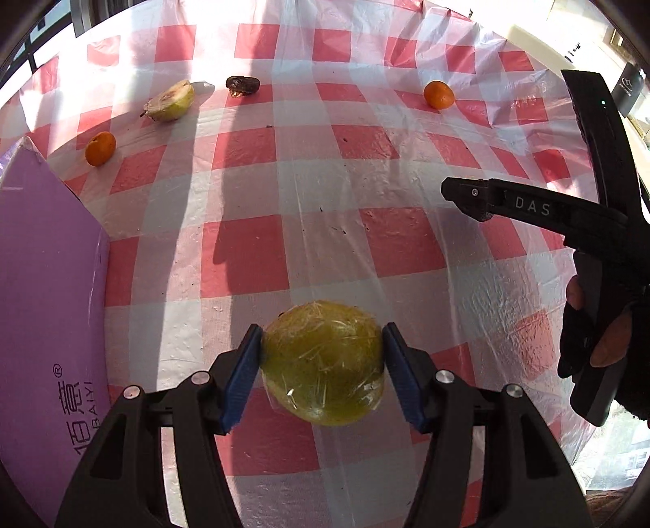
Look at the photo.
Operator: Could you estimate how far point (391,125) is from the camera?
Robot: 0.239 metres.
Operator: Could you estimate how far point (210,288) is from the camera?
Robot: 0.145 metres.
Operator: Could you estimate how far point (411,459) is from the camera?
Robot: 0.113 metres.
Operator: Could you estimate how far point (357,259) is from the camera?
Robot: 0.164 metres.
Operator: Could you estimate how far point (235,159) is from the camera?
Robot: 0.193 metres.
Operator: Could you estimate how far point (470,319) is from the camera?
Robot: 0.155 metres.
